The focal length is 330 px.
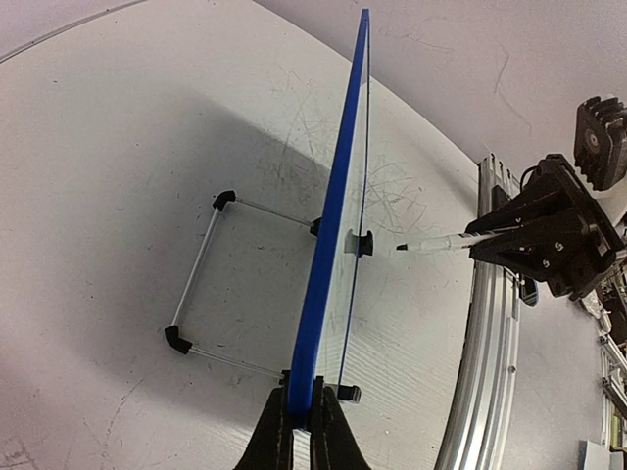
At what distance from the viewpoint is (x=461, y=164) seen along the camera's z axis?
60.5cm

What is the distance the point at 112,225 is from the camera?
0.26m

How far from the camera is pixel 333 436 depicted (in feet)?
0.21

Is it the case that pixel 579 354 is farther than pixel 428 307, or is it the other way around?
pixel 579 354

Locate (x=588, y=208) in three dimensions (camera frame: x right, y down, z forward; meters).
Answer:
(0.198, -0.015, 0.174)

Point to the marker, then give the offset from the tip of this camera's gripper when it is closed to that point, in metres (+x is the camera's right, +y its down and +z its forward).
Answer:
[441, 244], offset (0.087, -0.042, 0.109)

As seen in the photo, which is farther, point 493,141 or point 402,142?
point 493,141

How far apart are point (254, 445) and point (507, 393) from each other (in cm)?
43.8

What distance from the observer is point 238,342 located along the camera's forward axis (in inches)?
10.44

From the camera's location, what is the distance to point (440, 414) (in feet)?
1.02

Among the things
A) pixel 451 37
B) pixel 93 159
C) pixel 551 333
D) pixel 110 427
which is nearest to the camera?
pixel 110 427

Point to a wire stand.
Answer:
(190, 281)

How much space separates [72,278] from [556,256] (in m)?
0.37

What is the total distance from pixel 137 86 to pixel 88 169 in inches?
5.46

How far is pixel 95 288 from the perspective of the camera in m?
0.23

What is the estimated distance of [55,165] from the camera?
0.848 ft

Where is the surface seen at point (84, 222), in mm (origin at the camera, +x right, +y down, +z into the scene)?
(-195, -5, 251)

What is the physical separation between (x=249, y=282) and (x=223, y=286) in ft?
0.08

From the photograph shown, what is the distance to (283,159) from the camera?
15.38 inches
